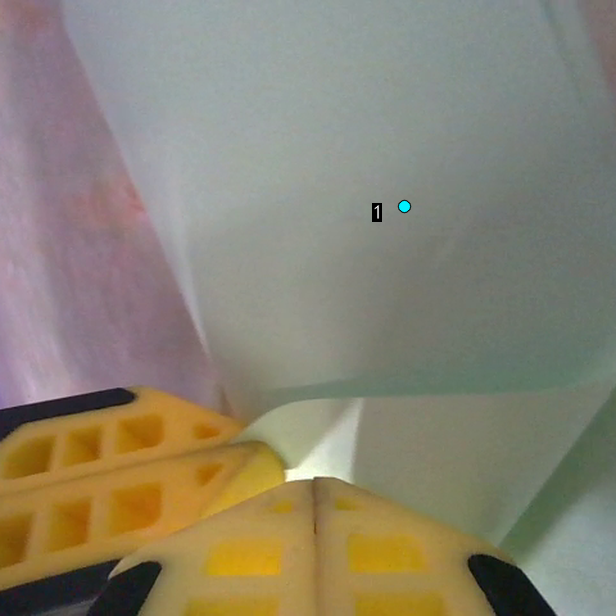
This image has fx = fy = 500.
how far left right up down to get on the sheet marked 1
right 1.2 cm, up 5.6 cm
